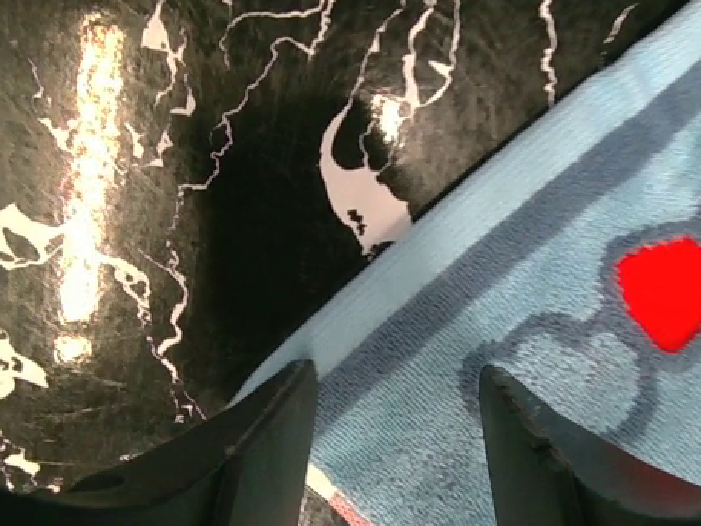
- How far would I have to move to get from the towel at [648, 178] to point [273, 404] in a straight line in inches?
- about 4.1in
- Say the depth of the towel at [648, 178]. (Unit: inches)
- about 5.6in
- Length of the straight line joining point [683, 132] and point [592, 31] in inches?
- about 1.3in
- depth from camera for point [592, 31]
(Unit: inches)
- about 5.4in
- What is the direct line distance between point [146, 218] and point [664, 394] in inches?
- about 5.2in
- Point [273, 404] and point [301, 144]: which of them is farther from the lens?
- point [301, 144]
